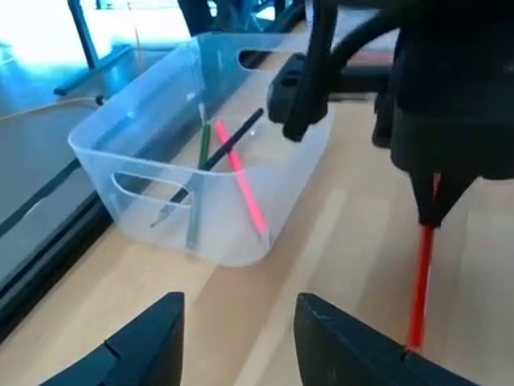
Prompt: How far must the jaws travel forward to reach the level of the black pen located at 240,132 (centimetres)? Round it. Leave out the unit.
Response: 30

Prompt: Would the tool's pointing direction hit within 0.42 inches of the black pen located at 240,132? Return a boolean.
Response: False

